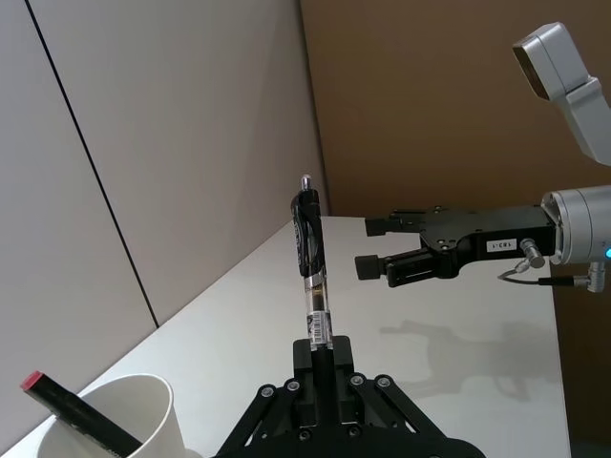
(1) depth of the spot at pixel column 290, row 181
Report lengths in mm. No need to be exact. Reply in plain English.
Solution: From the viewpoint of this photo, the spot at pixel column 290, row 181 is 875mm away.
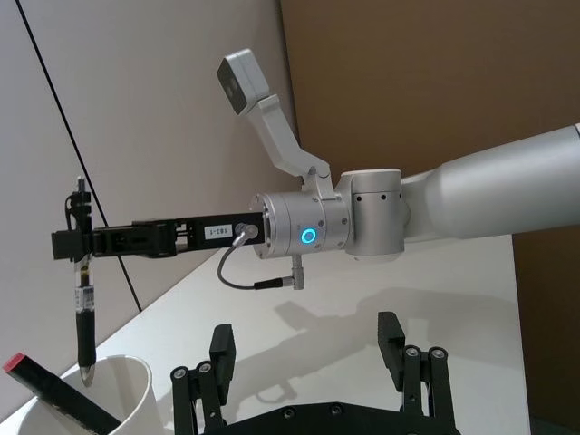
(2) depth of the pen @ column 82, row 304
Report lengths in mm. No need to be exact. Reply in plain English.
Solution: From the viewpoint of this photo, the pen @ column 82, row 304 is 241mm away.
